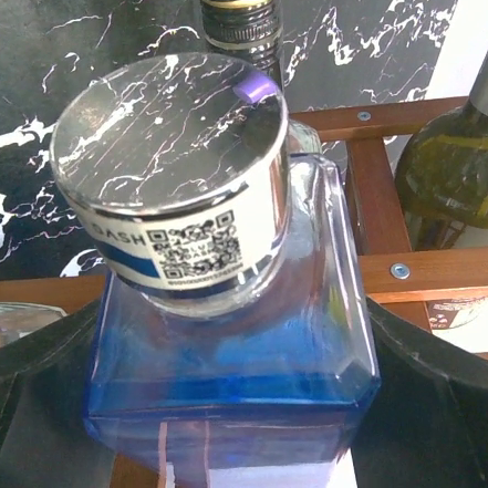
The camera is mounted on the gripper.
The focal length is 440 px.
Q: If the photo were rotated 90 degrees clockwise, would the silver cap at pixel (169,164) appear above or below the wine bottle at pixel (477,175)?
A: above
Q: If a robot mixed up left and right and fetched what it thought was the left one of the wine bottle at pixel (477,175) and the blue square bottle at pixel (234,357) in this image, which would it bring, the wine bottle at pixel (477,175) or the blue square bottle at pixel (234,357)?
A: the wine bottle
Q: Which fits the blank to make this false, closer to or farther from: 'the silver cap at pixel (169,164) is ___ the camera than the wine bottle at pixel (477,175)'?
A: farther from
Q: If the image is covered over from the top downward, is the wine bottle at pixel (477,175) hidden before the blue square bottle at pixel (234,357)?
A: yes
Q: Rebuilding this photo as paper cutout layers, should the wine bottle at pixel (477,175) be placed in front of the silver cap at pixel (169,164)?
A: no
